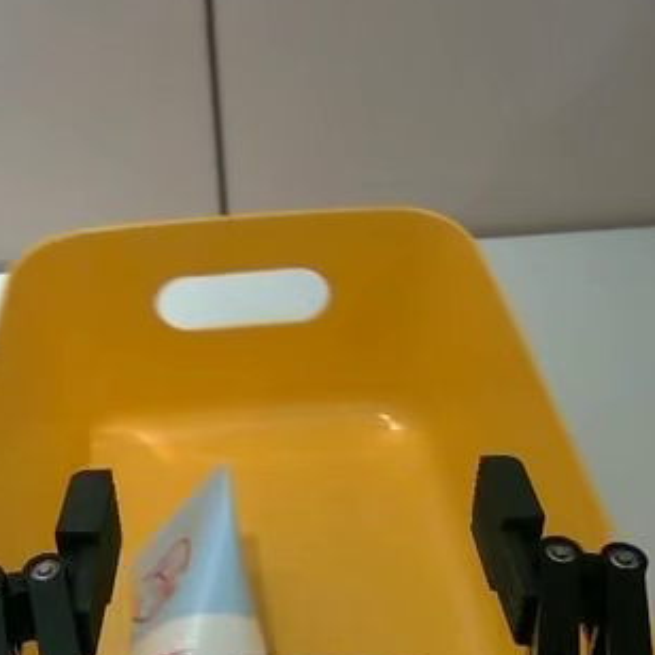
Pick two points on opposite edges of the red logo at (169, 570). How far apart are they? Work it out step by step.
Real span ~ 3.9 cm
Opposite edges: (134, 617), (191, 542)
Span in the image = sqrt((191 - 134)**2 + (617 - 542)**2) = 94 px
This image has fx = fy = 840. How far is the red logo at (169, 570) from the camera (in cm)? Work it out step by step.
Distance from the camera = focal length * real span / span in the image = 840 * 3.9 / 94 = 34.9 cm
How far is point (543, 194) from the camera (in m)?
0.502
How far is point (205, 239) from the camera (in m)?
0.378
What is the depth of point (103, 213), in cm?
49.6
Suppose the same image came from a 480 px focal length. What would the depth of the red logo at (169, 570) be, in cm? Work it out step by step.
Distance from the camera = focal length * real span / span in the image = 480 * 3.9 / 94 = 19.9 cm
